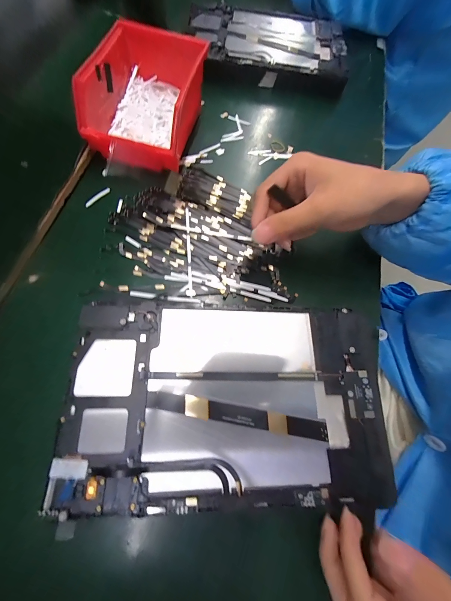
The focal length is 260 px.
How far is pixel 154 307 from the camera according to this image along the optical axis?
219 millimetres

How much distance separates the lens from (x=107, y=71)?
28.0 centimetres

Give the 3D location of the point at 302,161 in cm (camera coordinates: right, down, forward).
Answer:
(6.2, -11.2, 20.8)

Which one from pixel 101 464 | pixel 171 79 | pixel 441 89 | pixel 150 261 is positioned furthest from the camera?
pixel 441 89

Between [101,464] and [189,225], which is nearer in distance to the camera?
[101,464]

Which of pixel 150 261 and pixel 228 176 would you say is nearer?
pixel 150 261

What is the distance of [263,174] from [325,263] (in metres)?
0.135

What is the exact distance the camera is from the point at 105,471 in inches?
6.89

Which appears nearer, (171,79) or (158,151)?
(158,151)

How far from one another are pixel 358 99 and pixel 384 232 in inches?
11.91

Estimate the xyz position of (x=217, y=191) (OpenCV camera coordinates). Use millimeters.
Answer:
(-9, -128, 303)

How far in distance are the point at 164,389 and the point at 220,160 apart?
280 millimetres

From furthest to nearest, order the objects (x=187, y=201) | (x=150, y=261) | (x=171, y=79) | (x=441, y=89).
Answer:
(x=441, y=89) > (x=171, y=79) > (x=187, y=201) > (x=150, y=261)

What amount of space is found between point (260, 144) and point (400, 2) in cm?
37.7

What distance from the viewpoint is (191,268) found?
26.4cm

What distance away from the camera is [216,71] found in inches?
14.45

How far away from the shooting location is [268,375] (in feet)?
0.691

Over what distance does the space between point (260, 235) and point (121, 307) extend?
0.430ft

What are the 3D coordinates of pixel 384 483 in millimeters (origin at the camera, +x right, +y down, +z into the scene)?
(120, 138, 195)

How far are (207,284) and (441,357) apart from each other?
10.84 inches

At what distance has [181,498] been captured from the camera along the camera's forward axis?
17.5cm

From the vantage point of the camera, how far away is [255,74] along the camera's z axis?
374 millimetres

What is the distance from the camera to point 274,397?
0.673ft
